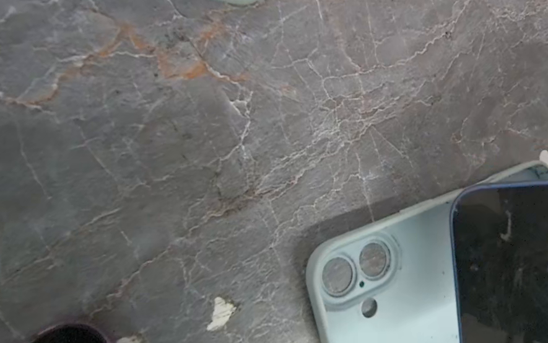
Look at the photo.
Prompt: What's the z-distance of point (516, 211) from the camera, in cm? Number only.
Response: 12.3

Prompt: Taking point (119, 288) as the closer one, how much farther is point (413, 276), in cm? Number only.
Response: 2.6

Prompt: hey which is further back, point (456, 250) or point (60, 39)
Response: point (60, 39)

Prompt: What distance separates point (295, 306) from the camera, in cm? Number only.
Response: 16.8

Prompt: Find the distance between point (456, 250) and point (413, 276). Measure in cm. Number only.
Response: 4.9

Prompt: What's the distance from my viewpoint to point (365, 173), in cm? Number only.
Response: 18.2

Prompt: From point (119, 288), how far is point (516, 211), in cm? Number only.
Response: 13.4

